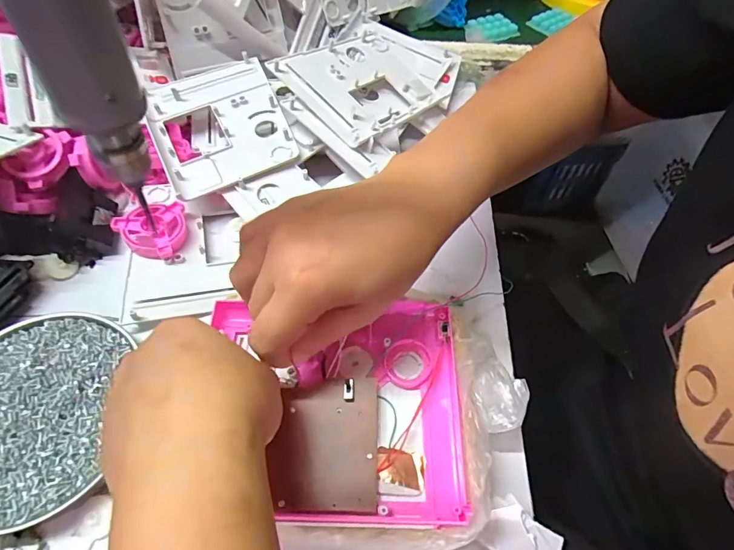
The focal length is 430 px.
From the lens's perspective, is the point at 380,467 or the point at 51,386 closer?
the point at 380,467

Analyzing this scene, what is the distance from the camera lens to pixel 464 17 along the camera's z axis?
57.0 cm

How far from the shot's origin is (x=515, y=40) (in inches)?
21.78

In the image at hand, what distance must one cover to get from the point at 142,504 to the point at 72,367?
8.55 inches

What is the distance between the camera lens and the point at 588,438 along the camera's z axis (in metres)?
0.297

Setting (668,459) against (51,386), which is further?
(51,386)

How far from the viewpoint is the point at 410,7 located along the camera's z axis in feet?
1.797

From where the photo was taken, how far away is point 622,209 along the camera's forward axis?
92.9 cm

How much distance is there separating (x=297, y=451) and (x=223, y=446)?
0.114 m

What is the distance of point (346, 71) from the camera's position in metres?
0.421

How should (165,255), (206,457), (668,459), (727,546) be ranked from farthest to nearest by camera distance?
(165,255)
(668,459)
(727,546)
(206,457)

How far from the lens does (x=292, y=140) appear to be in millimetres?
391

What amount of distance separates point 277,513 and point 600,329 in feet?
0.934

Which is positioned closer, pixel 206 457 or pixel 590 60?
pixel 206 457

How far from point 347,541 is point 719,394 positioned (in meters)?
0.189

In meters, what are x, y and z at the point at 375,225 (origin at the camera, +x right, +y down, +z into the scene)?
(0.004, -0.025, 0.217)

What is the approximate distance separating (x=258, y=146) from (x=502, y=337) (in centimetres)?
26.5

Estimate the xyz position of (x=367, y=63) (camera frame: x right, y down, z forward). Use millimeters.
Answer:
(0, -215, 439)

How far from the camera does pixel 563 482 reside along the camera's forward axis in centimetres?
29.2

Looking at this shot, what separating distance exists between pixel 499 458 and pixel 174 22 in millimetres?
473

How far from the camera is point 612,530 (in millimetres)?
264

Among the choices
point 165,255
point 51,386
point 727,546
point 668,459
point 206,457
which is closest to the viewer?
point 206,457

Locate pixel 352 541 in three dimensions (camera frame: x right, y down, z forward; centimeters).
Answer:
(-0.8, 14.0, 22.8)
